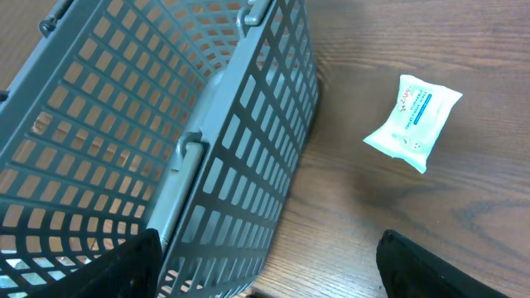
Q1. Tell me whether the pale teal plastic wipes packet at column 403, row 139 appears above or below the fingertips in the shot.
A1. Above

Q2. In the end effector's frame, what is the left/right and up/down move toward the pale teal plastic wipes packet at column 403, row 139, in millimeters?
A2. Right: 186 millimeters, then down: 76 millimeters

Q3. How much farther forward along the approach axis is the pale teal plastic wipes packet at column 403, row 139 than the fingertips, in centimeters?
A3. Around 26.3 centimeters

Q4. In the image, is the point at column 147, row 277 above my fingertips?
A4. No

